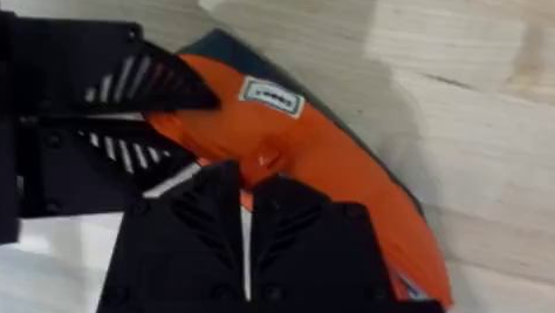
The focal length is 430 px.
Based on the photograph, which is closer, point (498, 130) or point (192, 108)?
point (192, 108)

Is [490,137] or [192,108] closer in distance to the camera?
[192,108]

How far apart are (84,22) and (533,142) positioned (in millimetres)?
288

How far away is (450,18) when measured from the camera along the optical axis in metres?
0.269

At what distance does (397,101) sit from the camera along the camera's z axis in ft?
0.960

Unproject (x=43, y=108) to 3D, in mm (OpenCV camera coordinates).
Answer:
(-95, -20, 167)

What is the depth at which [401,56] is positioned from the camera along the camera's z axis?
0.919ft

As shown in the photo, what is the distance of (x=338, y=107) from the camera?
0.969 feet

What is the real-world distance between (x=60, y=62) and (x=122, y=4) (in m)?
0.118

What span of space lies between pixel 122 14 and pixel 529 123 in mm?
278

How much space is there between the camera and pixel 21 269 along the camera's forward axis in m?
0.366

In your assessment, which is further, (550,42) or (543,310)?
(543,310)

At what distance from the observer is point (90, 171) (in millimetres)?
181

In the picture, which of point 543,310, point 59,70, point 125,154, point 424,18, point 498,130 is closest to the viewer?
point 59,70

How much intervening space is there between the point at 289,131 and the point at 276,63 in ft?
0.251

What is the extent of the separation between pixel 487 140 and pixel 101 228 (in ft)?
0.981

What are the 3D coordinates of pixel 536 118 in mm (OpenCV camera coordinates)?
(170, -25, 296)

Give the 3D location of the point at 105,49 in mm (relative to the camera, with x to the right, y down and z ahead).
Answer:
(-73, -45, 175)

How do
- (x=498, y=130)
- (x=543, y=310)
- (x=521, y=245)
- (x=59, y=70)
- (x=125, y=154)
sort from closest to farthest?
1. (x=59, y=70)
2. (x=125, y=154)
3. (x=498, y=130)
4. (x=521, y=245)
5. (x=543, y=310)

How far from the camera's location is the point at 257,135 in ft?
0.737

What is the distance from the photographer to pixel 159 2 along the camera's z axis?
0.267m

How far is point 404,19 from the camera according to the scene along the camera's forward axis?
0.885 ft

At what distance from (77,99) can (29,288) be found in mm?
286
